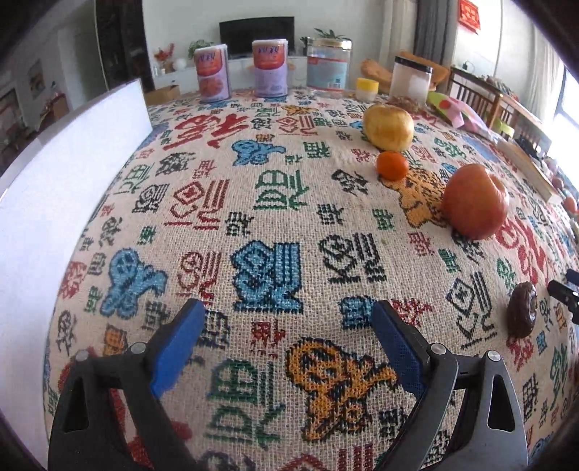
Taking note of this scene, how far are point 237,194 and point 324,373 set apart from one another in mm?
148

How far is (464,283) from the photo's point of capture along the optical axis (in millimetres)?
126

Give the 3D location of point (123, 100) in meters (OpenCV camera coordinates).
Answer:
(-0.220, -0.189, 0.197)

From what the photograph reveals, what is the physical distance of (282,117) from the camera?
0.952 feet

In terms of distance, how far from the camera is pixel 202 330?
0.369ft

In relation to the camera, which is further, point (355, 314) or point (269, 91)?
point (269, 91)

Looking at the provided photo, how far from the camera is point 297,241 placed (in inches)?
5.97

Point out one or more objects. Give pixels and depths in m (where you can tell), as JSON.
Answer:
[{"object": "dark brown wrinkled fruit", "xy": [522, 313]}, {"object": "red apple", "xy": [475, 201], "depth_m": 0.131}, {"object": "small yellow pot", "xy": [366, 89], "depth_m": 0.349}, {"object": "white box wall", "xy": [54, 174]}, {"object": "yellow pear-like fruit", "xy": [388, 128], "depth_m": 0.204}]

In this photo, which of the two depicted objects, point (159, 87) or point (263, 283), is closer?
point (263, 283)

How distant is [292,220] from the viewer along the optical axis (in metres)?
0.162

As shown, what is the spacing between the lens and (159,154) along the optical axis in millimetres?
238

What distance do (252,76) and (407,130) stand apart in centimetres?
264.4

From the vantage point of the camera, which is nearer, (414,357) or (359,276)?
(414,357)

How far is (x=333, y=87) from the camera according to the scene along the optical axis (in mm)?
349

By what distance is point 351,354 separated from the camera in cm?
10.4

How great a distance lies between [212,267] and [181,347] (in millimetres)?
65

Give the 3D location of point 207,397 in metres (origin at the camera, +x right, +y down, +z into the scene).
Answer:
(-0.040, 0.081, 0.089)

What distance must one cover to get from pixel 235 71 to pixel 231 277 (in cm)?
279.5
